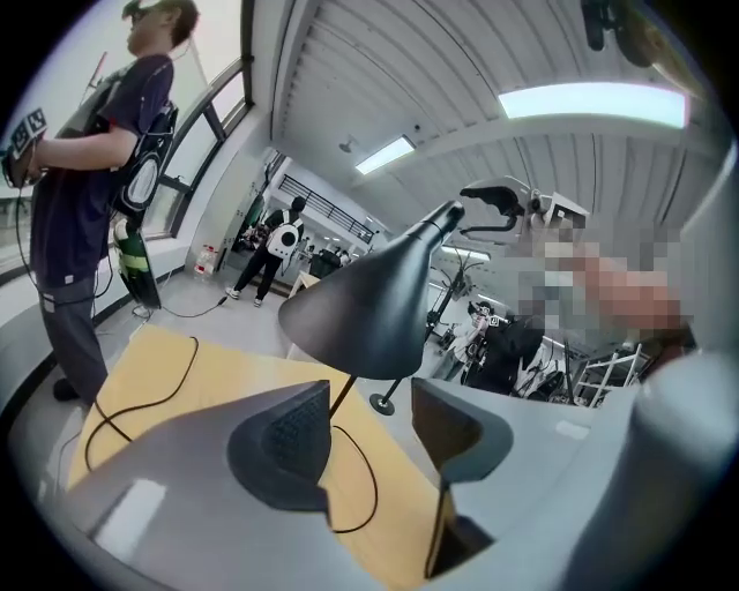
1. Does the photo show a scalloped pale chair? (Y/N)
N
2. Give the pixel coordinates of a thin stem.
(340, 399)
